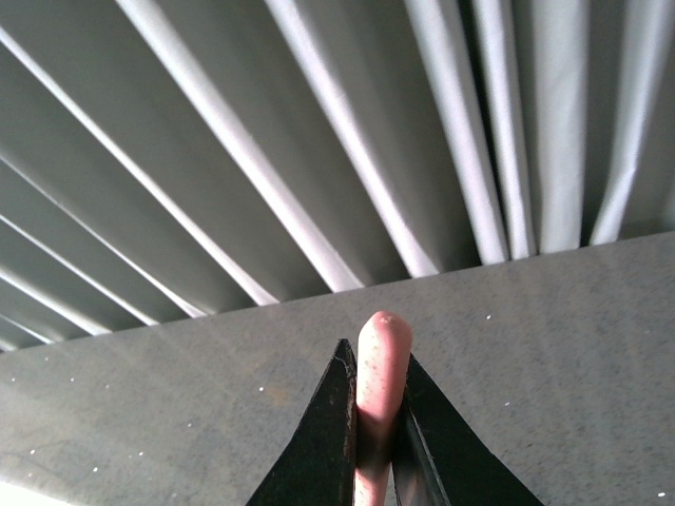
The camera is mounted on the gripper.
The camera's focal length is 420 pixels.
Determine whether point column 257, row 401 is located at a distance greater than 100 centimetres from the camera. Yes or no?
No.
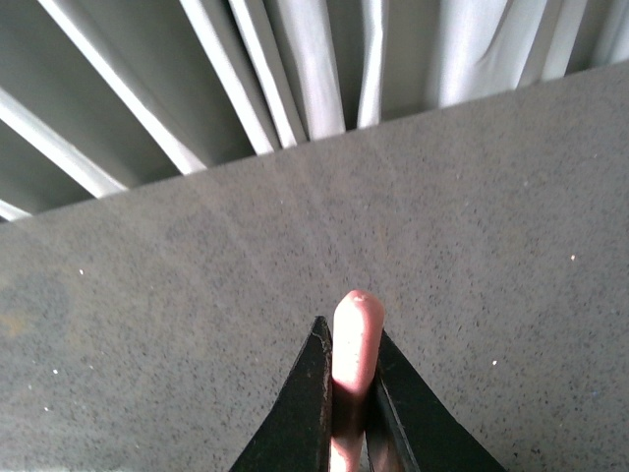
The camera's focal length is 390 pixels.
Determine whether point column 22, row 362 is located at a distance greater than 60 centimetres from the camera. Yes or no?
No.
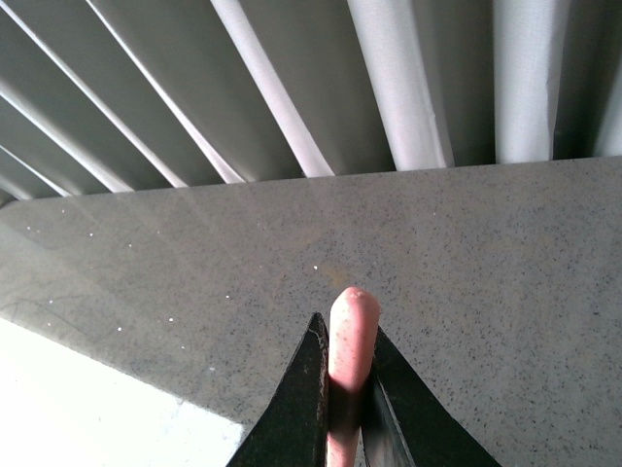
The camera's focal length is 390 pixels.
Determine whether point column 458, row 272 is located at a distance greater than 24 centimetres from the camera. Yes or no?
Yes.
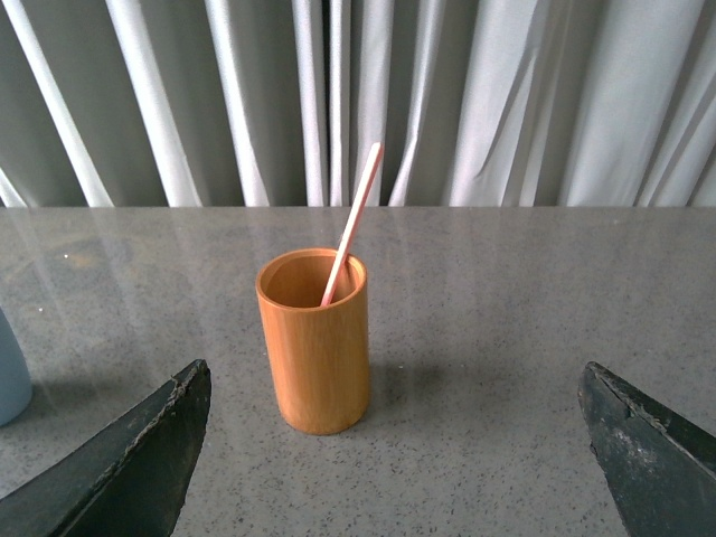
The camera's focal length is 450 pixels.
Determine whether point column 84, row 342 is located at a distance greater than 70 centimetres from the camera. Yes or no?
No.
